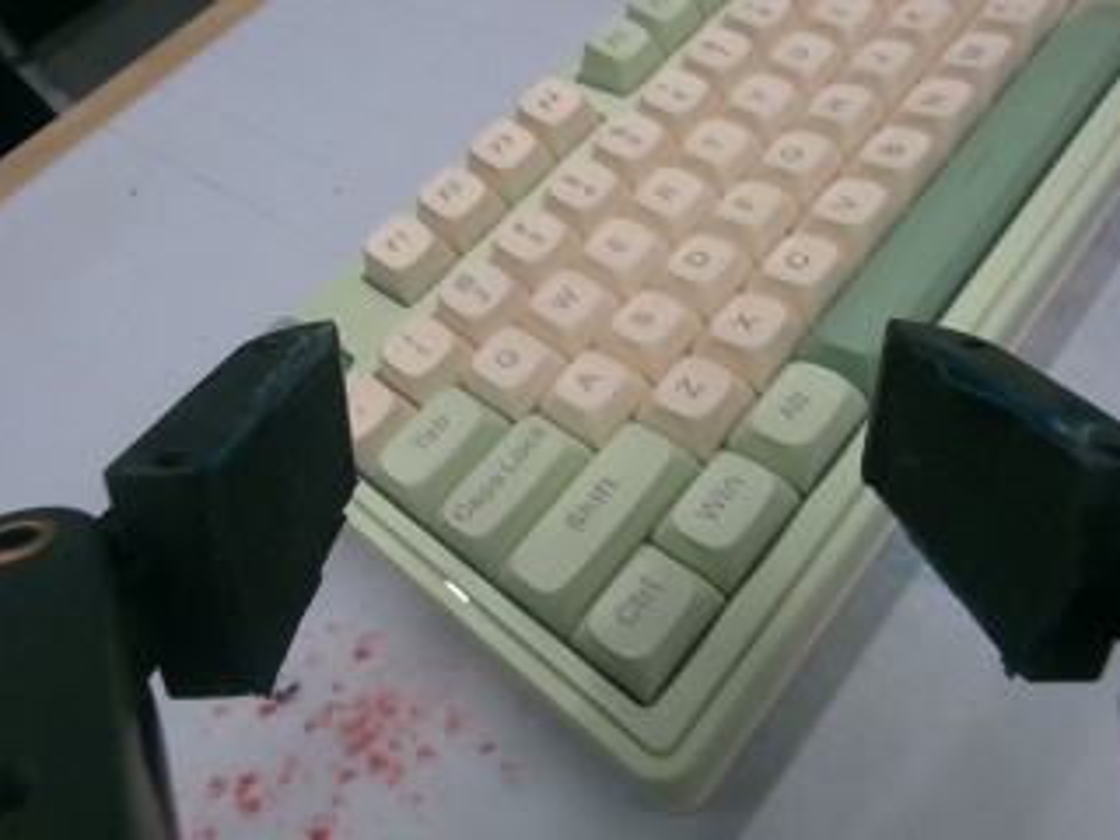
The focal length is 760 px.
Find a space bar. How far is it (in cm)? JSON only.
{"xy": [908, 285], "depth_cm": 15.0}
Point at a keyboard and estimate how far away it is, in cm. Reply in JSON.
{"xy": [803, 169], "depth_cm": 17.2}
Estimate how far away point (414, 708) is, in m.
0.158
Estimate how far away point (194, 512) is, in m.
0.073
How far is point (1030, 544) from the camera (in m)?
0.080
